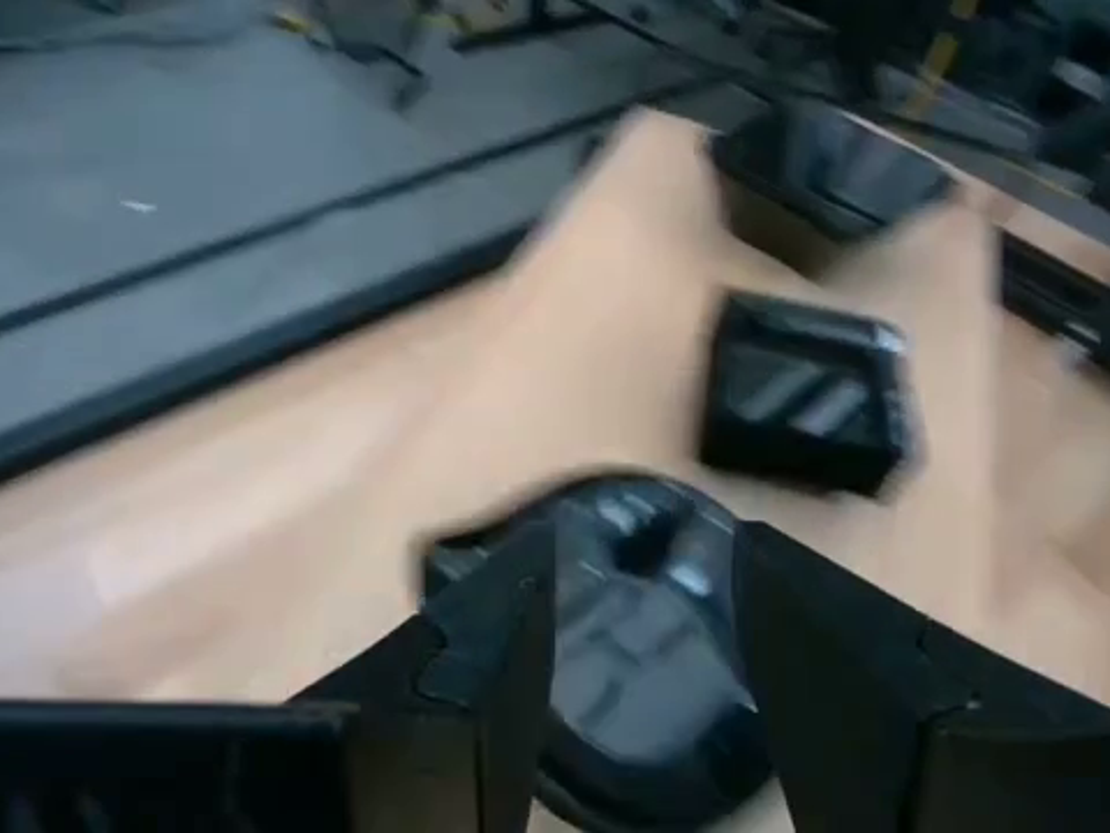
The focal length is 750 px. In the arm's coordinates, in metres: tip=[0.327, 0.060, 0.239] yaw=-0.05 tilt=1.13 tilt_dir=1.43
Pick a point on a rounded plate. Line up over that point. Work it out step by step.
Rounded plate: pixel (641, 672)
Going straight down, the gripper lands at: (537, 749)
Gap right in the picture ≈ 0.024 m
Gap up in the picture ≈ 0.018 m
Picture right, in the arm's axes = (cos(yaw), sin(yaw)) = (cos(-0.05), sin(-0.05)) = (0.999, -0.050)
Picture up, in the arm's axes = (-sin(yaw), cos(yaw)) = (0.050, 0.999)
Move = gap right * picture right + gap up * picture up = 0.024 * (0.999, -0.050) + 0.018 * (0.050, 0.999) = (0.025, 0.017) m
Target = tip + move = (0.327, 0.060) + (0.025, 0.017) = (0.352, 0.077) m
Distance to move = sqrt(0.025^2 + 0.017^2) = 0.030 m
Lined up already (within 0.02 m)? 0.030 >= 0.02, so no
